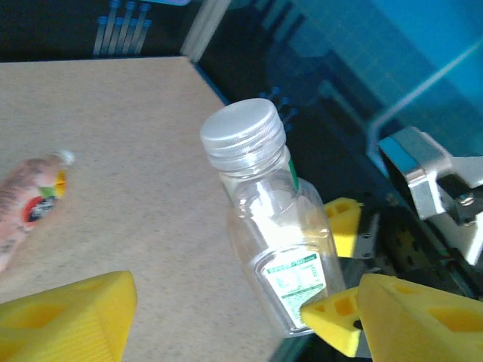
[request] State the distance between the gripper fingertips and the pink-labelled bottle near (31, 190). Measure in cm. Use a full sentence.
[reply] The pink-labelled bottle near (31, 190) sits 39.8 cm from the gripper's fingertips.
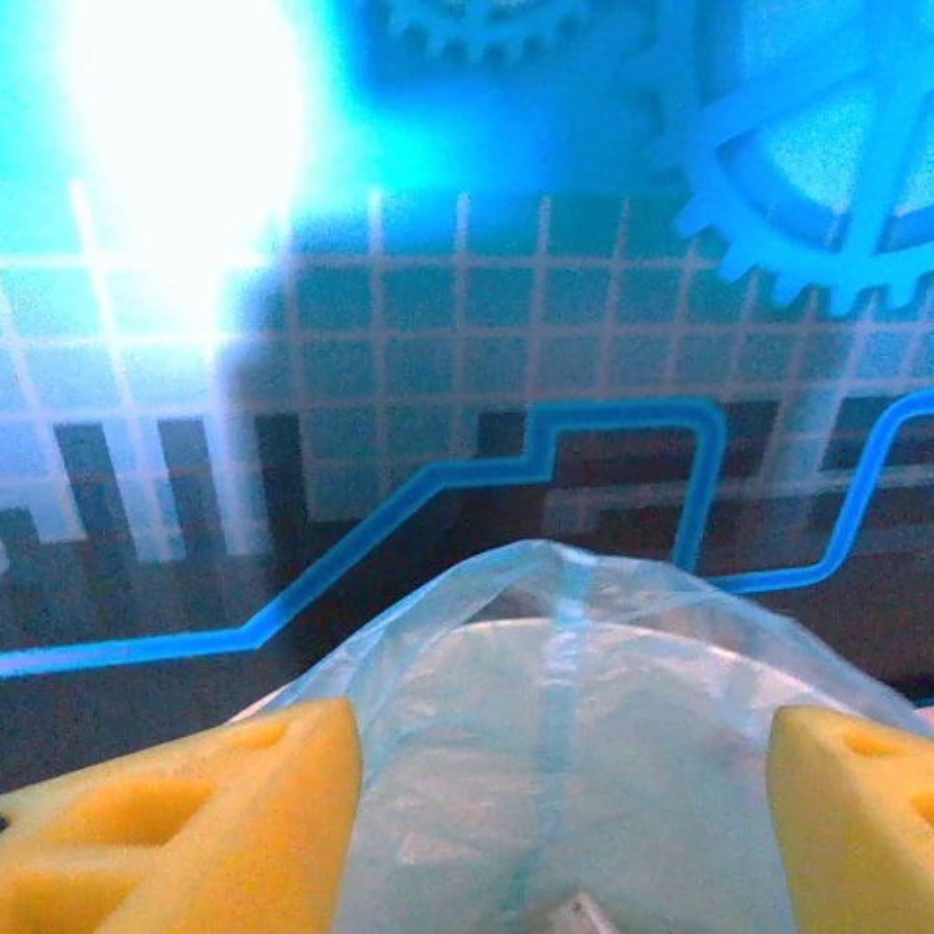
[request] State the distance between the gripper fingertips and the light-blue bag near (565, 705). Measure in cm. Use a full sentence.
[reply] The light-blue bag near (565, 705) sits 17.8 cm from the gripper's fingertips.
